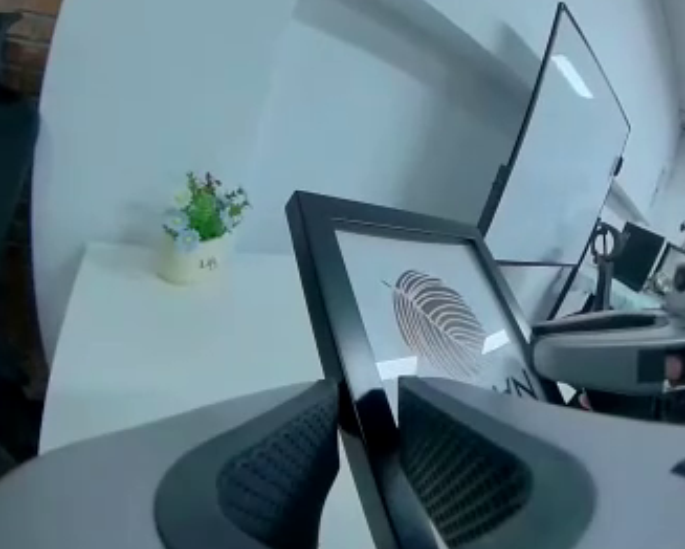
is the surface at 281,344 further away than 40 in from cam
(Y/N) N.
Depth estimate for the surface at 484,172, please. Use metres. The surface at 484,172 sits about 1.268 m away.
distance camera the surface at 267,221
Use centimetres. Depth: 89.5 cm.
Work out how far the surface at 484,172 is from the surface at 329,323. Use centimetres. It comes to 138.6 cm.
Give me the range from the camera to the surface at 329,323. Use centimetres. Roughly 12.5 cm from the viewpoint.
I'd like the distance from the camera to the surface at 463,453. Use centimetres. Approximately 7.9 cm.
